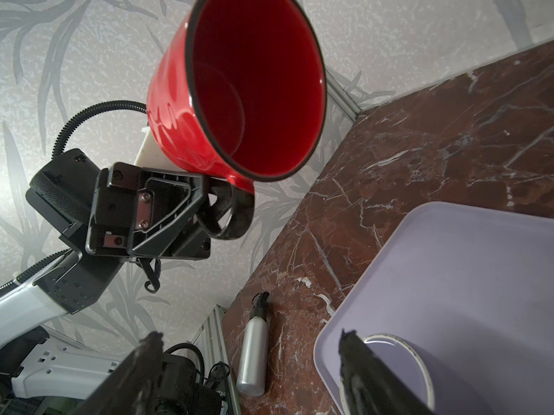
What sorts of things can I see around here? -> There's a red mug, a lilac tray with a purple mug, a silver bottle with a black top, robot arms, a marble-look worktop and a leaf-patterned wall.
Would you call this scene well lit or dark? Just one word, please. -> Lit
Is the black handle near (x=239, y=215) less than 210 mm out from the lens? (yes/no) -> yes
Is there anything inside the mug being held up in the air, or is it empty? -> It looks empty.
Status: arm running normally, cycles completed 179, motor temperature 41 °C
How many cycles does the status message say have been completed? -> 179 cycles
